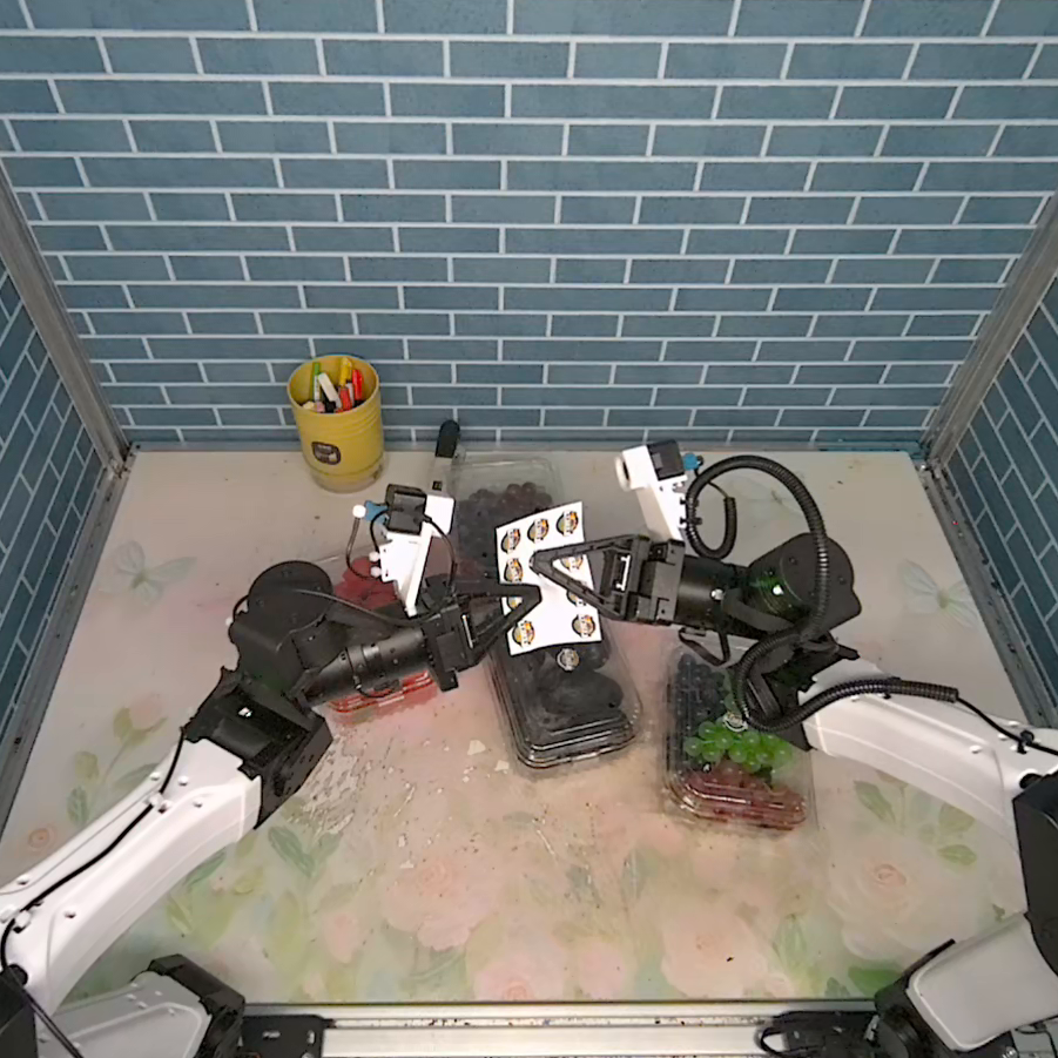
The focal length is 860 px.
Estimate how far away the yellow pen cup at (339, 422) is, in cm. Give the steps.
Edge pixels: (296, 422), (382, 422)
Actual size ≈ 10.6 cm
Size in pixels = 382 − 296 = 86 px
Distance from the camera = focal length × actual size ÷ size in pixels = 860 × 10.6 ÷ 86 = 106.0 cm
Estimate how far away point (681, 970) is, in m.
0.806
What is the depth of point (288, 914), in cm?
83.8
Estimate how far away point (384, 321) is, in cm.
110.8
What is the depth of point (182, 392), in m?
1.198
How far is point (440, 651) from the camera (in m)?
0.619
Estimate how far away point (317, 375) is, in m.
1.124
